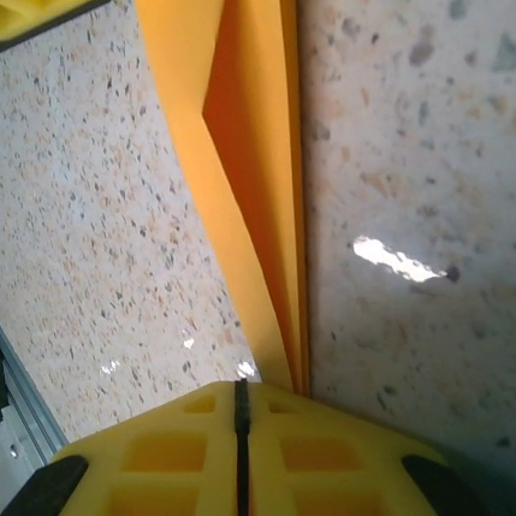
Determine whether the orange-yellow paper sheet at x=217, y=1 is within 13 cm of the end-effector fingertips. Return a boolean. True
